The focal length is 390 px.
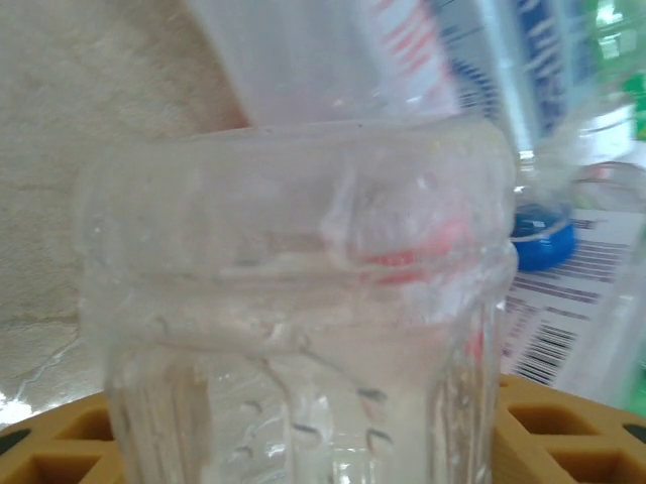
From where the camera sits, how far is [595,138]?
0.546 feet

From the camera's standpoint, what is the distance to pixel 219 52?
0.12 m

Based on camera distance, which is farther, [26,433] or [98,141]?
[98,141]

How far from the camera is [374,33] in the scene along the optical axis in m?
0.11

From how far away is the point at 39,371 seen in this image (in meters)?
0.10

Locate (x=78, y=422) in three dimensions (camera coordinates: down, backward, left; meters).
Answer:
(0.033, -0.071, 0.044)

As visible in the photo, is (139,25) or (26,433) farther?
(139,25)

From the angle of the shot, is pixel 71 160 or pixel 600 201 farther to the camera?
pixel 600 201

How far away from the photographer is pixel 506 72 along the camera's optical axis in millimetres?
110

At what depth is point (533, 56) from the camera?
0.11m

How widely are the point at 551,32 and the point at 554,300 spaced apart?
0.323 feet

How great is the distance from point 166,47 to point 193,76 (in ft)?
0.03

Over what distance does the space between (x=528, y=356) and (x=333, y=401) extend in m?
0.12

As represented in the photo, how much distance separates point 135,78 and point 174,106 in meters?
0.01

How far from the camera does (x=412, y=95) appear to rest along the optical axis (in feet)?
0.37

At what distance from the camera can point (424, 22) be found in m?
0.11

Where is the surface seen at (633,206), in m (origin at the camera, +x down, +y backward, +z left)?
(-0.014, -0.159, -0.129)
